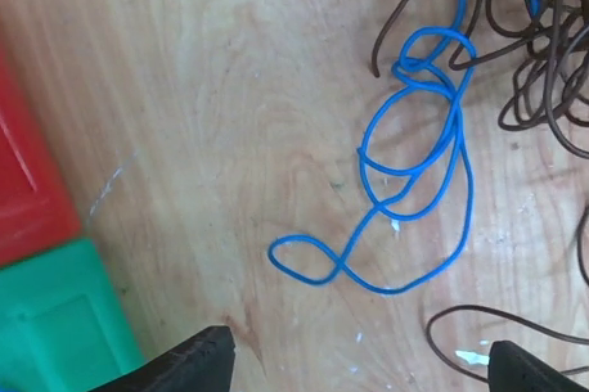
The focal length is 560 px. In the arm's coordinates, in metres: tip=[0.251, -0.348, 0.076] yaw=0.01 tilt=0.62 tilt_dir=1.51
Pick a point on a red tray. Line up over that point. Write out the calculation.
Red tray: at (0, 157)
Spot straight below the gripper: (353, 285)
Offset right in the image ≈ -0.099 m
Offset up in the image ≈ 0.048 m
Image right, in the arm's axes = (cos(yaw), sin(yaw)) = (cos(0.01), sin(0.01)) = (1.000, 0.010)
Image up, in the arm's axes = (-sin(yaw), cos(yaw)) = (-0.010, 1.000)
Move = offset right × image right + offset up × image up = -0.099 × (1.000, 0.010) + 0.048 × (-0.010, 1.000) = (-0.099, 0.047) m
Goal = tip + move = (0.251, -0.348) + (-0.099, 0.047) = (0.152, -0.301) m
Length of the move = √((-0.099)² + 0.047²) = 0.110 m
Lined up already (within 0.02 m)? 0.110 ≥ 0.02, so no
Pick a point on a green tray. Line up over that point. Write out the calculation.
Green tray: at (52, 324)
Spot straight below the gripper: (353, 285)
Offset right in the image ≈ -0.089 m
Offset up in the image ≈ 0.001 m
Image right, in the arm's axes = (cos(yaw), sin(yaw)) = (cos(0.01), sin(0.01)) = (1.000, 0.010)
Image up, in the arm's axes = (-sin(yaw), cos(yaw)) = (-0.010, 1.000)
Move = offset right × image right + offset up × image up = -0.089 × (1.000, 0.010) + 0.001 × (-0.010, 1.000) = (-0.089, 0.000) m
Goal = tip + move = (0.251, -0.348) + (-0.089, 0.000) = (0.162, -0.348) m
Length of the move = √((-0.089)² + 0.000²) = 0.089 m
Lined up already (within 0.02 m)? 0.089 ≥ 0.02, so no
